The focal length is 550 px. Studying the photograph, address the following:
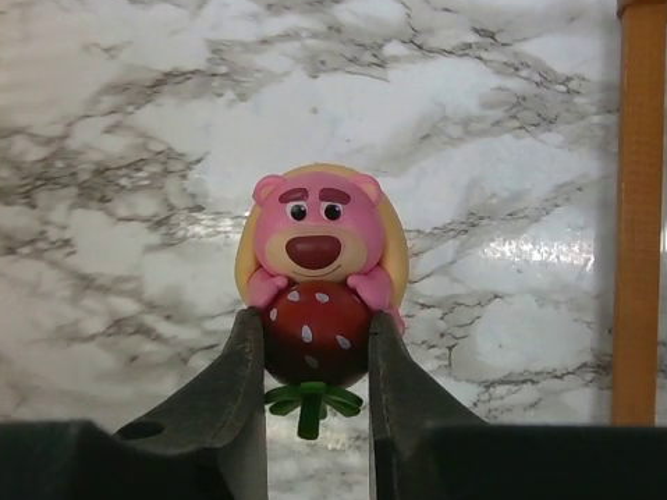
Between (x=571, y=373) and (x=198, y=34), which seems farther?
(x=198, y=34)

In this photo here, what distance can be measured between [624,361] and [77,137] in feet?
1.164

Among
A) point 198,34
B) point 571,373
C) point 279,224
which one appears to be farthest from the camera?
point 198,34

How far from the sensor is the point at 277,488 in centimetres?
8.5

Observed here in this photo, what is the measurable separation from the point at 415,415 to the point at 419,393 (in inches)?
0.40

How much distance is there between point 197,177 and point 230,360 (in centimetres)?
25.9

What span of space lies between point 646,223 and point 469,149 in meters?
0.102

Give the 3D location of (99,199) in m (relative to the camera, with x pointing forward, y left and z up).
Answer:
(0.357, 0.151, 0.032)

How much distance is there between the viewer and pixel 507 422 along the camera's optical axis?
30.7cm

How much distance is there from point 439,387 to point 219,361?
0.042 m

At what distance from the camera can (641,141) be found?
27.6cm

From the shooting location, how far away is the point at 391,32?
12.79 inches

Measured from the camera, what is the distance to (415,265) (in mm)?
320

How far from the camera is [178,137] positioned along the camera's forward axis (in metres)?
0.348

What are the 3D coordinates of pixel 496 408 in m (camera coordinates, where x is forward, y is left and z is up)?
(0.311, -0.094, -0.091)

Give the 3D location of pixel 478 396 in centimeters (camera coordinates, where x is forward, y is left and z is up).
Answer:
(31.3, -8.4, -8.4)

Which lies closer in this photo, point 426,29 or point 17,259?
point 426,29

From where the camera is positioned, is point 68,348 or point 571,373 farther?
point 68,348

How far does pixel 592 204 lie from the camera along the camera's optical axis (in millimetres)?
303

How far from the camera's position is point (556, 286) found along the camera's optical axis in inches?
12.04

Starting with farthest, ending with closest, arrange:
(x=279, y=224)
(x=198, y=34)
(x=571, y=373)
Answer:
(x=198, y=34)
(x=571, y=373)
(x=279, y=224)

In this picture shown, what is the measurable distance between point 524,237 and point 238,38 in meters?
0.212

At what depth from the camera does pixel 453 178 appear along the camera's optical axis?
0.317 m
